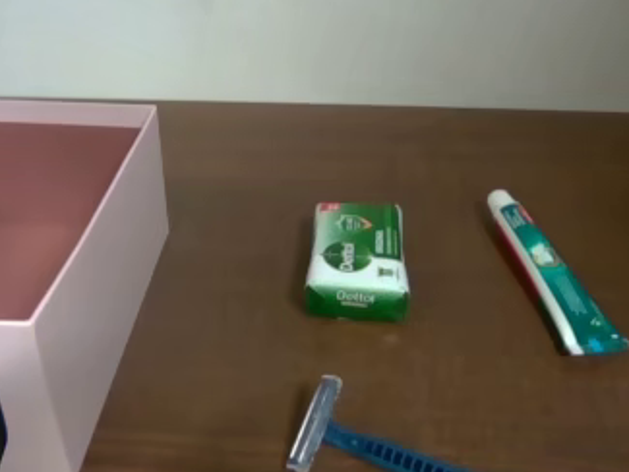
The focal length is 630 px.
Q1. Estimate the left/right move needed to align the gripper with the blue razor at pixel [415, 467]. Measure in inches. No need to be exact. Tell me briefly.
A1. Roughly 2 inches right.

Q2. find the forward offset of the toothpaste tube at pixel [587, 331] from the fingertips along the gripper's axis
Measure in inches. No need to be exact. Tell me briefly.
A2. 8 inches along the approach axis.

Q3. How far are the tips of the gripper jaws from the green soap pack at pixel [359, 277]? Measure in inches. No need to be exact. Tell me briefly.
A3. About 10 inches straight-line.

Q4. Exercise: find the lateral displacement from the fingertips to the toothpaste tube at pixel [587, 331]. Measure in inches. No need to be exact. Tell me briefly.
A4. 6 inches right.

